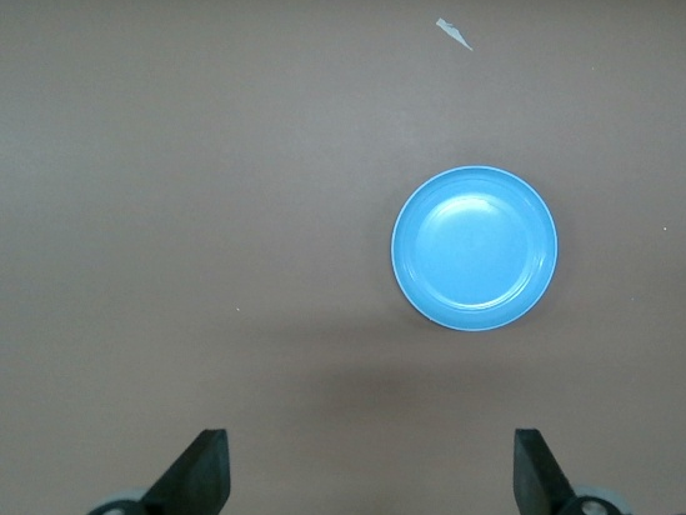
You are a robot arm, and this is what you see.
How close are the fingertips to the blue plate at (472,239), distance-wise? Report lengths in millimetres. Reply in plain English.
=> The blue plate at (472,239) is 444 mm away.
